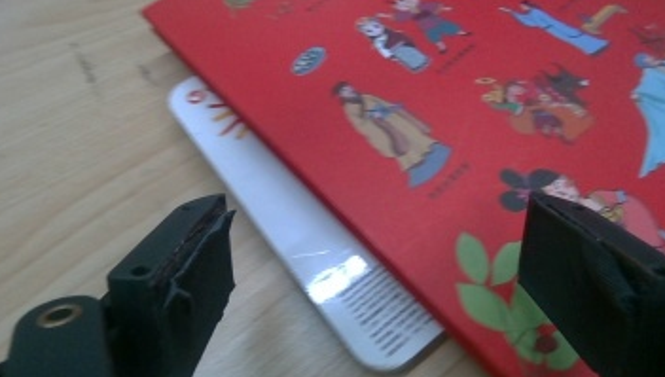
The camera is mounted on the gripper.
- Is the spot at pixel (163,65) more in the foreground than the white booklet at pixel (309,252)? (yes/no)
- no
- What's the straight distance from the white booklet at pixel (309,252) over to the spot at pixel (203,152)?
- 5.5 cm
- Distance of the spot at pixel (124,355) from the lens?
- 6.4 cm
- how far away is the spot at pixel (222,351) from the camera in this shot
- 12.3 cm
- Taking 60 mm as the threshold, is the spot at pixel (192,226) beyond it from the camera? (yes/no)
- yes
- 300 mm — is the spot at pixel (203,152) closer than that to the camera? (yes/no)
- yes
